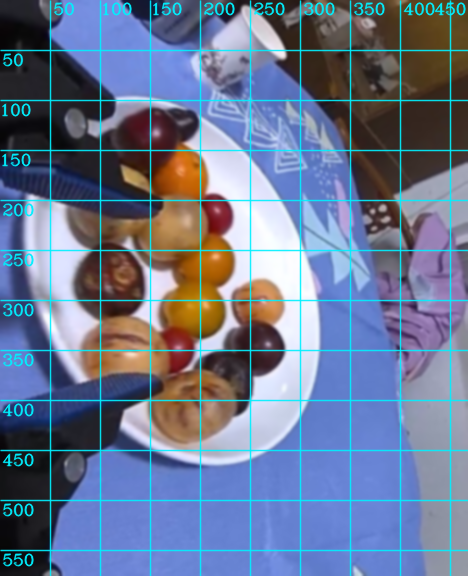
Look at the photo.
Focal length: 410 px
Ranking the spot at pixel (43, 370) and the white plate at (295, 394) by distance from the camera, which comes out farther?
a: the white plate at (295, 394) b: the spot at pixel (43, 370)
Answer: a: the white plate at (295, 394)
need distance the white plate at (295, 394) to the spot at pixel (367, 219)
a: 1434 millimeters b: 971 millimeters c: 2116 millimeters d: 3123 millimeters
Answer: b: 971 millimeters
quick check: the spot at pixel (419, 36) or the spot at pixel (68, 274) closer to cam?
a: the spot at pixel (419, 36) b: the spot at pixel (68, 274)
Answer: b: the spot at pixel (68, 274)
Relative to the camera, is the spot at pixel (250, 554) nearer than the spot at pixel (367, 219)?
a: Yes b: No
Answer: a: Yes
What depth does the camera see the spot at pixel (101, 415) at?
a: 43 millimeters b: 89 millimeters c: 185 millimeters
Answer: b: 89 millimeters
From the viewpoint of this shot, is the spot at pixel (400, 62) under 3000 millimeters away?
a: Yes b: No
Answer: a: Yes
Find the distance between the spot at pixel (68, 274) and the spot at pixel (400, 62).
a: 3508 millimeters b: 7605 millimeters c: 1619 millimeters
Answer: c: 1619 millimeters
